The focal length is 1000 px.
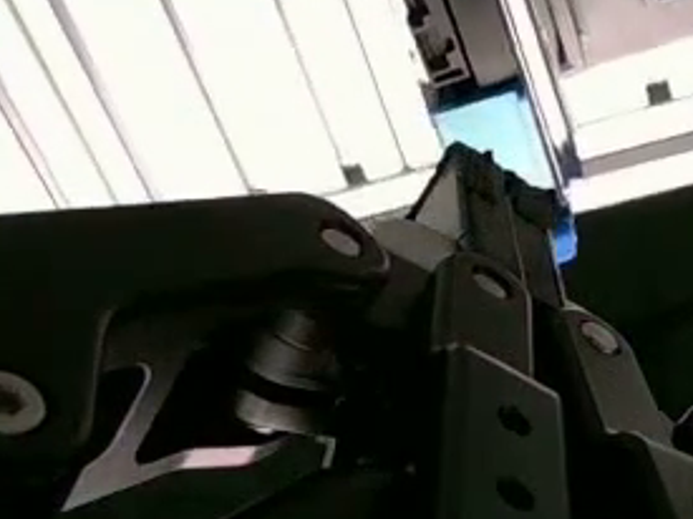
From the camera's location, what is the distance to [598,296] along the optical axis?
135.6 cm

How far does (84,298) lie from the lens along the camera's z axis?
0.287 ft

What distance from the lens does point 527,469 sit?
8.6 centimetres

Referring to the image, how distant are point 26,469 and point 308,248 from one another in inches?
1.80

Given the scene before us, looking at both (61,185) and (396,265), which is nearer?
(396,265)

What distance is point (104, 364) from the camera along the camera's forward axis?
0.090 metres

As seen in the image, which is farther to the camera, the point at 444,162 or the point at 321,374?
the point at 444,162

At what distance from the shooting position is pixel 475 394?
9.3 centimetres

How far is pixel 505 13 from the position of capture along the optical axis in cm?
20.0

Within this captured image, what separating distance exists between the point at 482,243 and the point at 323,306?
3.9 centimetres

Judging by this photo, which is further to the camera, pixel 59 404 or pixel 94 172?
pixel 94 172

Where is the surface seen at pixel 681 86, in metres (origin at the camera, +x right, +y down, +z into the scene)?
(0.123, -0.063, 0.359)

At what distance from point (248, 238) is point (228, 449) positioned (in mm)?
23

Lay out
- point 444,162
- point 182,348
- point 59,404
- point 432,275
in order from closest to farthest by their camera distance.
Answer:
point 59,404, point 182,348, point 432,275, point 444,162

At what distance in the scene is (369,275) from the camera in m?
0.111

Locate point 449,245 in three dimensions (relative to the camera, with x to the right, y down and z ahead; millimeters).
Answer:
(15, -2, 139)

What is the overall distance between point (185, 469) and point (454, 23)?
127mm

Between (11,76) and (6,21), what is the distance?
0.022 metres

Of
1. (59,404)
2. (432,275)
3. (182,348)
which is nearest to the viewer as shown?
(59,404)

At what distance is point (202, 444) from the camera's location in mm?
110

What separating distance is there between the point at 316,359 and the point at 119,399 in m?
0.023

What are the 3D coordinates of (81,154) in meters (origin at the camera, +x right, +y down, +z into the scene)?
(-0.104, -0.041, 0.405)

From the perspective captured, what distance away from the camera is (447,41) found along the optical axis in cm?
20.2
